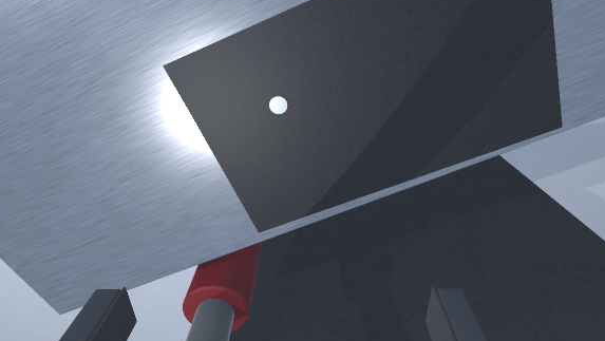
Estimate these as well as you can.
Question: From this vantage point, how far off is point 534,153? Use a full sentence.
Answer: The camera is separated from point 534,153 by 45.3 inches.

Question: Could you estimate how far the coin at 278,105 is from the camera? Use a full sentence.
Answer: The coin at 278,105 lies at roughly 14.7 inches from the camera.

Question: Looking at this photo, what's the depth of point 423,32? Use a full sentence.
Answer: Point 423,32 sits 13.5 inches from the camera.

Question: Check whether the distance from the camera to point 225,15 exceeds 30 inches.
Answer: Nope.

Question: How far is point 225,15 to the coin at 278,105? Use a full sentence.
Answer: The coin at 278,105 lies at a distance from point 225,15 of about 3.8 inches.

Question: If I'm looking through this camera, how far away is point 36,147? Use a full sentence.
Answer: Point 36,147 lies at roughly 15.7 inches from the camera.

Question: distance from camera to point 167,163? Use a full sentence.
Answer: The estimated depth of point 167,163 from the camera is 16.0 inches.

